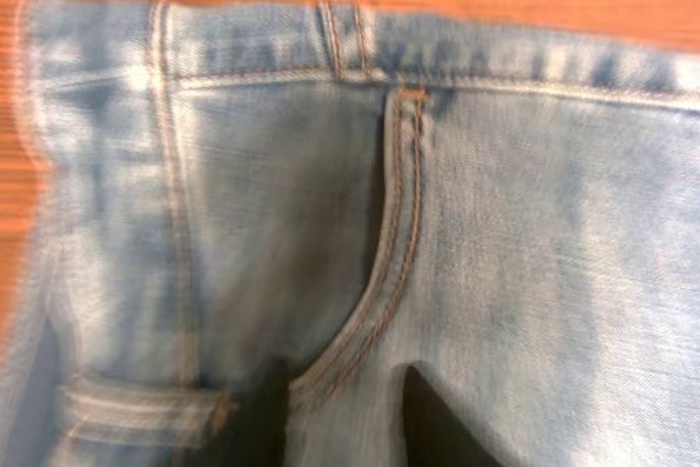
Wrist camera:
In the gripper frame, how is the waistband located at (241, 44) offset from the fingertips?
Left 3.1cm, up 6.1cm, forward 7.1cm
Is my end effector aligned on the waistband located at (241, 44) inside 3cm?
Nope
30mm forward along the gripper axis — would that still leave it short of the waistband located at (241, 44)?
Yep
